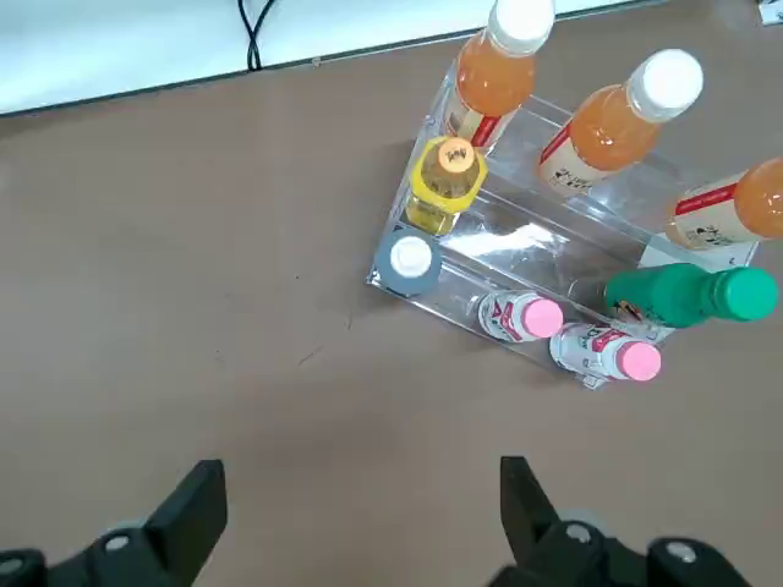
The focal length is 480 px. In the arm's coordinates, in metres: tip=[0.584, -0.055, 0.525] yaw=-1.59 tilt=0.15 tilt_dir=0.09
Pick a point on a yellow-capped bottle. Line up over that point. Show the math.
Yellow-capped bottle: pixel (444, 182)
Spot straight below the gripper: (394, 345)
Error right in the image ≈ 0.046 m
Error up in the image ≈ 0.154 m
Image right, in the arm's axes = (cos(yaw), sin(yaw)) = (cos(-1.59), sin(-1.59)) = (-0.019, -1.000)
Image up, in the arm's axes = (-sin(yaw), cos(yaw)) = (1.000, -0.019)
Move = error right · image right + error up · image up = 0.046 · (-0.019, -1.000) + 0.154 · (1.000, -0.019) = (0.153, -0.049) m
Goal = tip + move = (0.584, -0.055) + (0.153, -0.049) = (0.737, -0.104) m
Length of the move = √(0.153² + (-0.049)²) = 0.161 m
Lined up before moving (within 0.02 m)? 0.161 ≥ 0.02, so no
